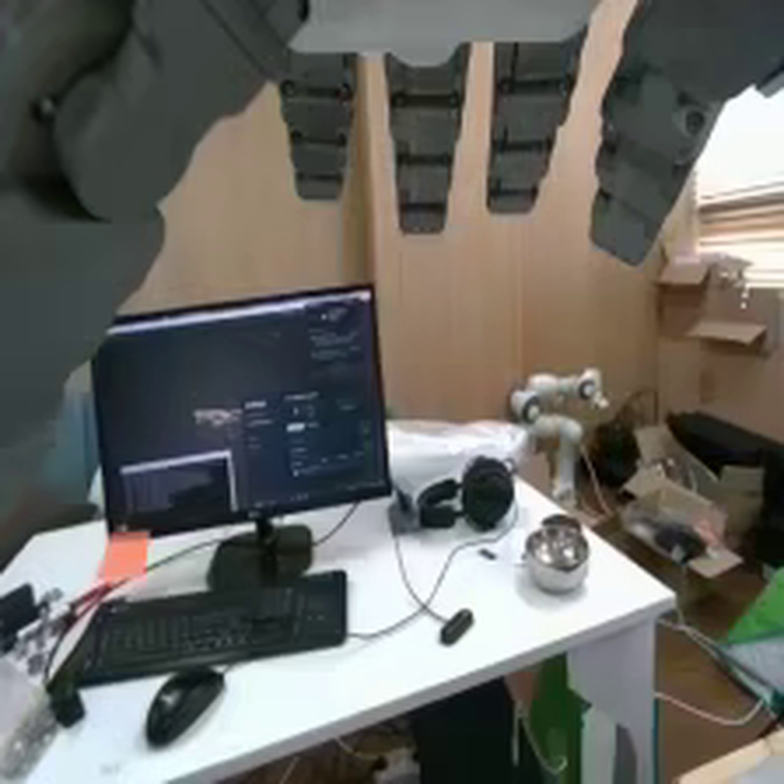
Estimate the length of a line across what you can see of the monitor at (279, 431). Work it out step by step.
True size ≈ 54.0 cm
Opposite edges: (98, 447), (384, 423)
Size in pixels = √((384 − 98)² + (447 − 423)²) = 287 px
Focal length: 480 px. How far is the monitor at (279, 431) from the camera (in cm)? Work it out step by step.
Depth = focal length × true size ÷ size in pixels = 480 × 54.0 ÷ 287 = 90.3 cm
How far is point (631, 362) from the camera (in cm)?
324.5
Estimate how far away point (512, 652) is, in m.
0.704
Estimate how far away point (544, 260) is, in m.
2.924
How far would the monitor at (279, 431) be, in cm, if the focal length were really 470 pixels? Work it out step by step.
Depth = focal length × true size ÷ size in pixels = 470 × 54.0 ÷ 287 = 88.4 cm
